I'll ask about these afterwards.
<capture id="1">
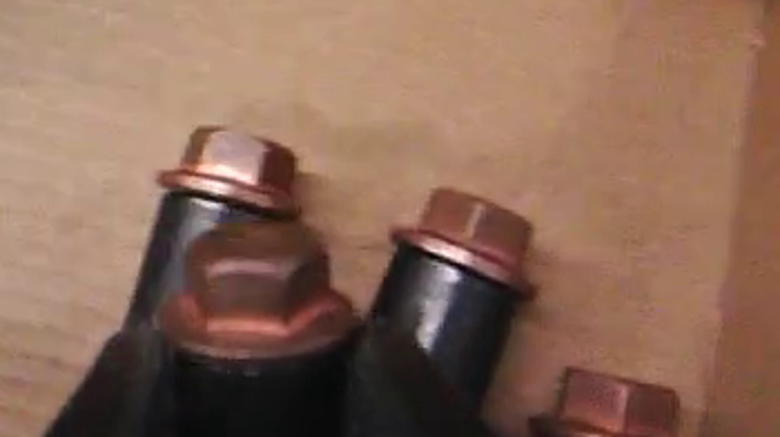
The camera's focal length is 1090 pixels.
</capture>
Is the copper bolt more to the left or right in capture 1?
left
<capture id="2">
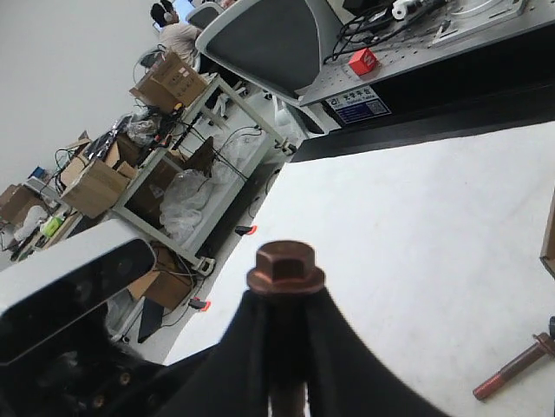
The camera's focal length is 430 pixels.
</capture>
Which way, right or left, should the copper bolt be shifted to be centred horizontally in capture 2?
left
